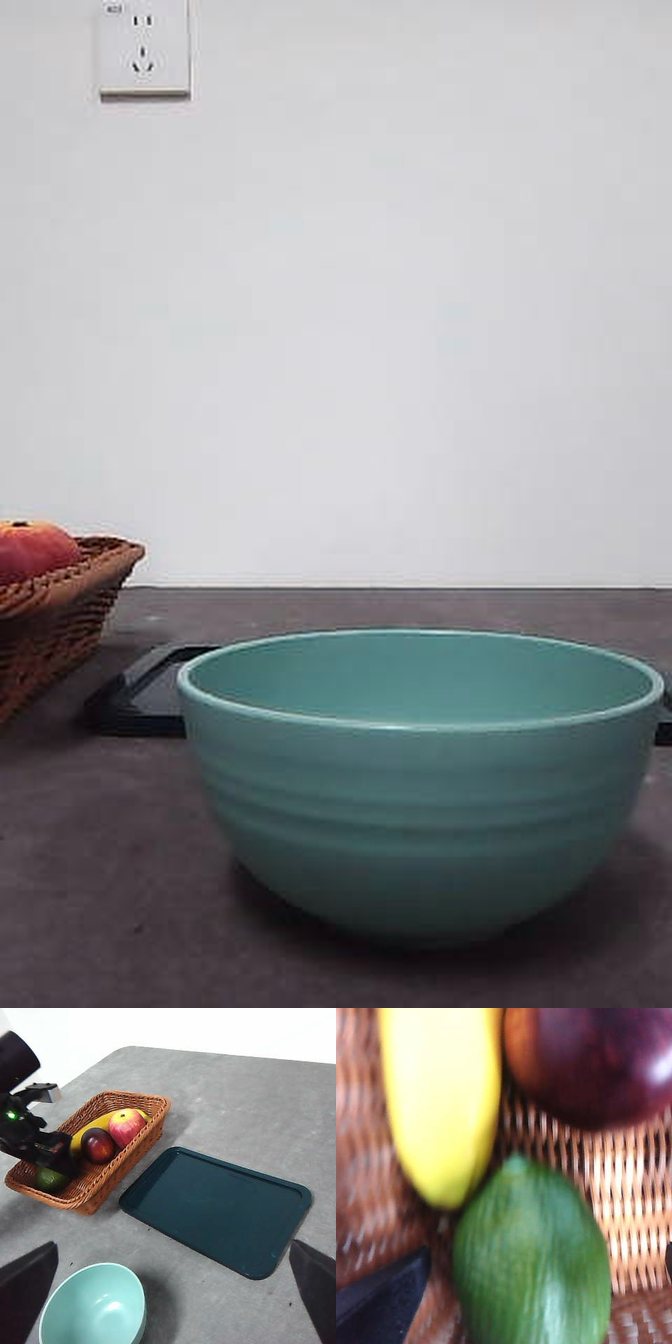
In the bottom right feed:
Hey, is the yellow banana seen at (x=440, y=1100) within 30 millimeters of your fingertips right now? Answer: No
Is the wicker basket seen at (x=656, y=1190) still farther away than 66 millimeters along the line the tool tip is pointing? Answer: No
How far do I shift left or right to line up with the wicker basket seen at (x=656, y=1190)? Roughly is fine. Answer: Right by 54 millimeters
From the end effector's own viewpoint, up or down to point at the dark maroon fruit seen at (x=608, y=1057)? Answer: Up
